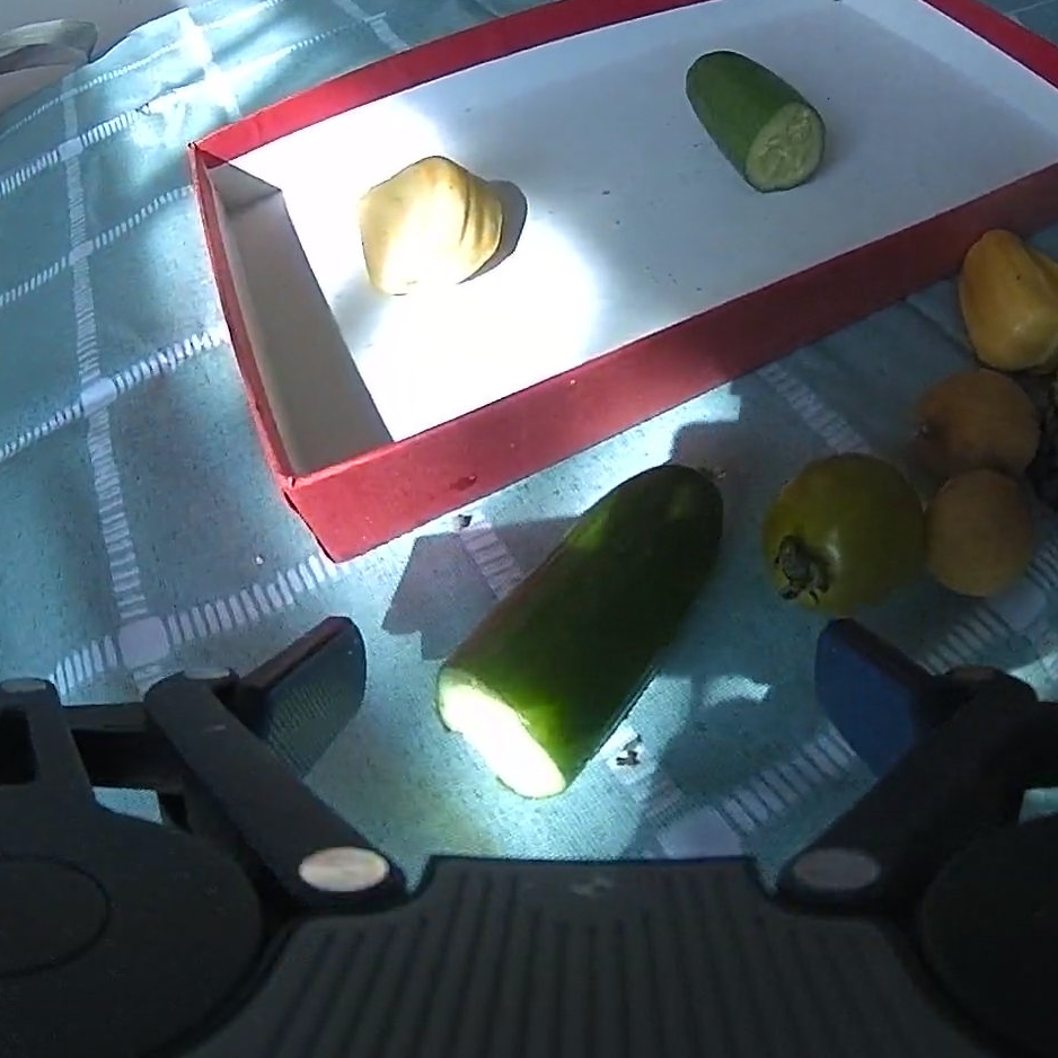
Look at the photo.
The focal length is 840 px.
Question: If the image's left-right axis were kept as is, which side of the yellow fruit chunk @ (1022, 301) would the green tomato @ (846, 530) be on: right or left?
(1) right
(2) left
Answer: 2

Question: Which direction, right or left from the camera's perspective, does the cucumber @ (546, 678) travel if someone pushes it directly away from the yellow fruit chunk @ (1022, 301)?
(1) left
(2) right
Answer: 1

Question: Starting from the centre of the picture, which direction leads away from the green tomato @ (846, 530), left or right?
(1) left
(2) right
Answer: 1

